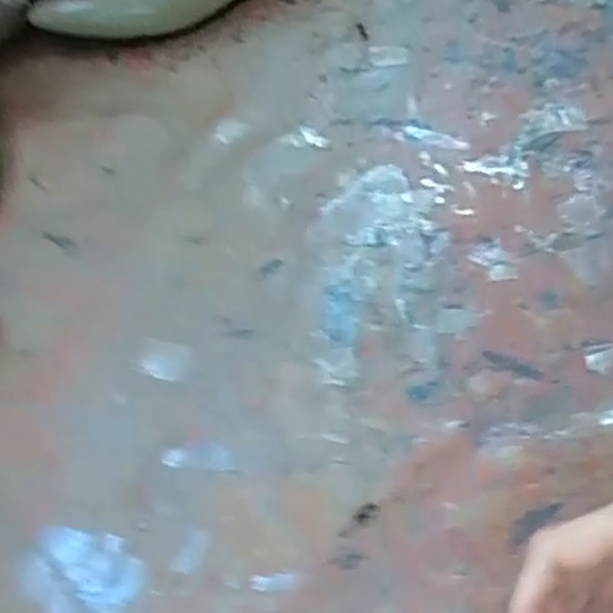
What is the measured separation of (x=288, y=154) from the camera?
1.825ft

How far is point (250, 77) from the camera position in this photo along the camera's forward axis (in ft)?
1.996

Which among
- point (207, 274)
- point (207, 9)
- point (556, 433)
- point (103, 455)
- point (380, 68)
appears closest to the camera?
point (556, 433)

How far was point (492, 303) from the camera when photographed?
0.445 meters

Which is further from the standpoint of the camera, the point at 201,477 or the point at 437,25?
the point at 437,25

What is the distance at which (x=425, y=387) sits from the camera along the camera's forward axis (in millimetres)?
419

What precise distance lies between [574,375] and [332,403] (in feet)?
0.419

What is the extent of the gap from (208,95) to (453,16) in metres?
0.187

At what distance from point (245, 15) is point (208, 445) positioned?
361 mm

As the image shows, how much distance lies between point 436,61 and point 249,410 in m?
0.299

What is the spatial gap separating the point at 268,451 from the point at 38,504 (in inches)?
4.50

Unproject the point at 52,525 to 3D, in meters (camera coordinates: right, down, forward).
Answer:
(-0.121, 0.106, 0.407)

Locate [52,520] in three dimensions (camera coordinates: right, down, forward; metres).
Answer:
(-0.122, 0.104, 0.408)

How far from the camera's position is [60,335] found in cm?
48.4

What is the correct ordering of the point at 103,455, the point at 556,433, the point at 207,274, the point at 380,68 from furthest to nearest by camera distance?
the point at 380,68, the point at 207,274, the point at 103,455, the point at 556,433

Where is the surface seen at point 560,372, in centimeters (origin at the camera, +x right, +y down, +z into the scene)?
(13.2, 3.4, 41.3)

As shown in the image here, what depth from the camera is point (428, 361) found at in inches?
16.91

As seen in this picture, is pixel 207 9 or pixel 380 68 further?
pixel 207 9

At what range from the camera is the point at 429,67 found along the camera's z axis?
58.4 centimetres

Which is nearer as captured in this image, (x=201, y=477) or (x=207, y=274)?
(x=201, y=477)

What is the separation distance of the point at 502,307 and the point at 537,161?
0.120m

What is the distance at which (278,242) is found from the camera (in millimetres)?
503

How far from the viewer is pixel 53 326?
0.488 meters
